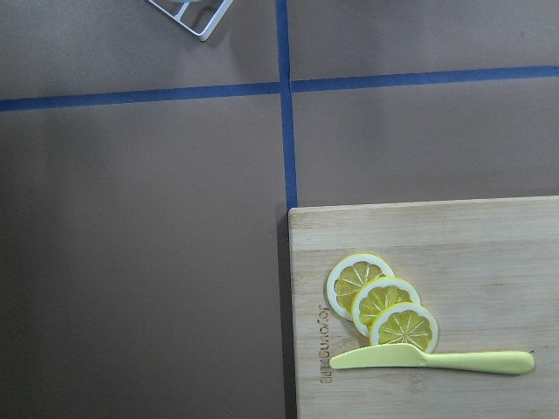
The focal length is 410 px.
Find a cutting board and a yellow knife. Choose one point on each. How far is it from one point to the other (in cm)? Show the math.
Cutting board: at (480, 257), depth ≈ 34.5 cm
Yellow knife: at (513, 362), depth ≈ 34.9 cm
Difference in the image plane ≈ 9.6 cm
Depth difference = 34.9 - 34.5 = 0.4 cm
Total distance = √(difference in the image plane² + depth difference²) = √(9.6² + 0.4²) = 9.6 cm
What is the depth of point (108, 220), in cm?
36.5
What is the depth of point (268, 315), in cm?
36.7
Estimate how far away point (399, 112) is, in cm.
35.5
